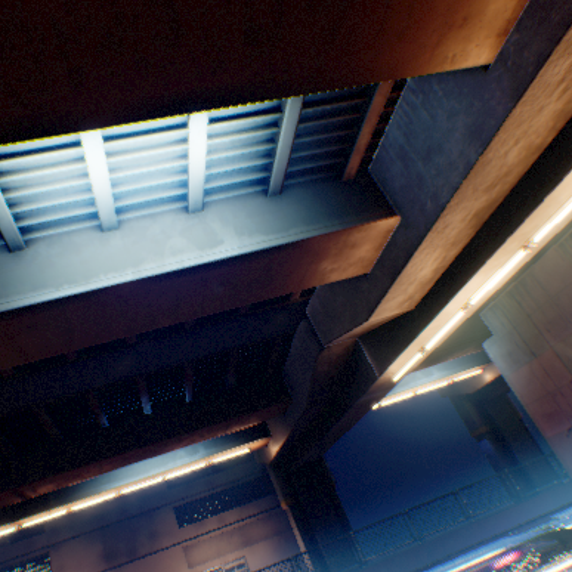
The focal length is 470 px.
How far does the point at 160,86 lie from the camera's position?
18.8ft

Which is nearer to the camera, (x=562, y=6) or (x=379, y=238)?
(x=562, y=6)

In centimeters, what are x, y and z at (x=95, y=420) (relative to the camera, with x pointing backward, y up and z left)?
(-1748, -534, 757)

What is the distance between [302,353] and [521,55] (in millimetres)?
11912

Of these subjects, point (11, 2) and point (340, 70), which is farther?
point (340, 70)

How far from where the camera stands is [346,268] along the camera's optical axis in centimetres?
1171

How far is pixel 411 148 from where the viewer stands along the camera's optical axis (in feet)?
32.2

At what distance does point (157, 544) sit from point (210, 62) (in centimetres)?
3674

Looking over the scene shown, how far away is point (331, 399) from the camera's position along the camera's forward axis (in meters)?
18.9

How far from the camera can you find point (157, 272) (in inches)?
344

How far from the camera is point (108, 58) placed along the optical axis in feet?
17.0

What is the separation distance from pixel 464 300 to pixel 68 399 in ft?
41.8

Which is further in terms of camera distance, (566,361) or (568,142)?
(566,361)

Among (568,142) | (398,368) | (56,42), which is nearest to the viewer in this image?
(56,42)

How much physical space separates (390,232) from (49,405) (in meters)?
12.3

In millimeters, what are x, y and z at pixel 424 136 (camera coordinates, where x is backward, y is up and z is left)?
(-9433, 2689, -2467)

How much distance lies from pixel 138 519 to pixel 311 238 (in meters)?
33.1

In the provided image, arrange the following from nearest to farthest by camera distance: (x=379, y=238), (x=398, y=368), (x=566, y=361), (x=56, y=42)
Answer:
1. (x=56, y=42)
2. (x=379, y=238)
3. (x=398, y=368)
4. (x=566, y=361)

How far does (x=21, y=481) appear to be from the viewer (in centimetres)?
1573

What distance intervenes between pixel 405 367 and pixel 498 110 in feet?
30.9

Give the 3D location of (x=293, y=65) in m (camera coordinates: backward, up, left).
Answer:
(-6.38, 2.77, -0.04)

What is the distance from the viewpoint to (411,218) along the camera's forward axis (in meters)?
10.3

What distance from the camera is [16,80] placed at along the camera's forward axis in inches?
193
